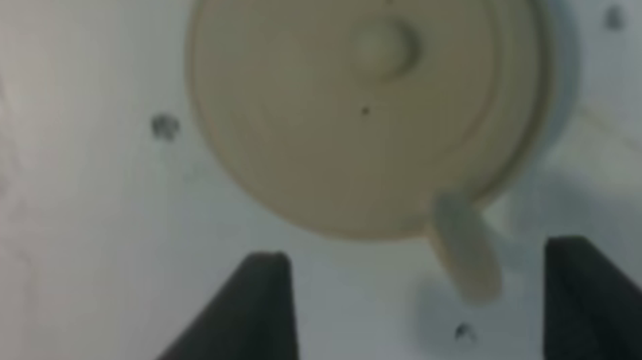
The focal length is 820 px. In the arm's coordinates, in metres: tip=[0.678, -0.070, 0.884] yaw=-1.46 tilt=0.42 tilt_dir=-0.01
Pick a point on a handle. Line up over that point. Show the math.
Handle: at (460, 242)
Going straight down, the gripper lands at: (349, 183)
Gap right in the picture ≈ 0.032 m
Gap up in the picture ≈ -0.017 m
Picture right, in the arm's axes = (cos(yaw), sin(yaw)) = (cos(-1.46), sin(-1.46)) = (0.111, -0.994)
Picture up, in the arm's axes = (-sin(yaw), cos(yaw)) = (0.994, 0.111)
Move = gap right × picture right + gap up × picture up = 0.032 × (0.111, -0.994) + (-0.017) × (0.994, 0.111) = (-0.013, -0.034) m
New position = tip + move = (0.678, -0.070) + (-0.013, -0.034) = (0.665, -0.104) m
Length of the move = √((-0.013)² + (-0.034)²) = 0.036 m
Lined up before the move (within 0.02 m)? 0.036 ≥ 0.02, so no
